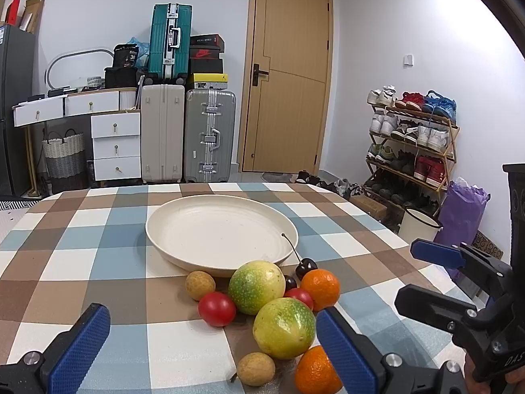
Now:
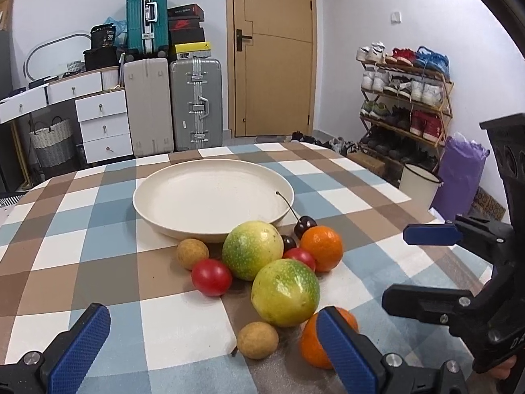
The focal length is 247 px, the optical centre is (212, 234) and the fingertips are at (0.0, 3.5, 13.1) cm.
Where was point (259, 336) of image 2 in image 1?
[258, 365]
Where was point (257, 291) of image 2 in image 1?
[259, 325]
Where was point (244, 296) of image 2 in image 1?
[245, 329]
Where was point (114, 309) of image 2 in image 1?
[121, 329]
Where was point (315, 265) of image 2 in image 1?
[313, 305]
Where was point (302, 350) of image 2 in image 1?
[296, 381]
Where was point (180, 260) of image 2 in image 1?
[189, 290]
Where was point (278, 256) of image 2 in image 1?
[280, 295]
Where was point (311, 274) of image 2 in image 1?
[309, 313]
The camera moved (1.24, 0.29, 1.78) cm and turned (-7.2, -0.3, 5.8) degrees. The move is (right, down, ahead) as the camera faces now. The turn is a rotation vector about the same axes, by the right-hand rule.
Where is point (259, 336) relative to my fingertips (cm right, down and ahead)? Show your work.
Match in image 1: (258, 365)
Lens distortion: too large to triangulate
Depth: about 16.4 cm
Right of the camera: about 3.4 cm
Down from the camera: about 7.3 cm
Offset = (right, down, depth) - fingertips = (3.4, 7.3, 16.4) - (0.0, 3.5, 13.1) = (3.4, 3.8, 3.3) cm
Would the fingertips close on that exact spot? no
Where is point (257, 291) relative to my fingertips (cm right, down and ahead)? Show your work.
Match in image 1: (259, 325)
Lens distortion: small
Corrected for the turn = (259, 325) rotated by (7.2, 0.3, -5.8) degrees = (266, 286)
Shift in x = 266 - 257 = 9 px, too small to triangulate
Depth: about 18.6 cm
Right of the camera: about 3.5 cm
Down from the camera: about 4.4 cm
Offset = (right, down, depth) - fingertips = (3.5, 4.4, 18.6) - (0.0, 3.5, 13.1) = (3.5, 0.9, 5.5) cm
Would the fingertips close on that exact spot? no
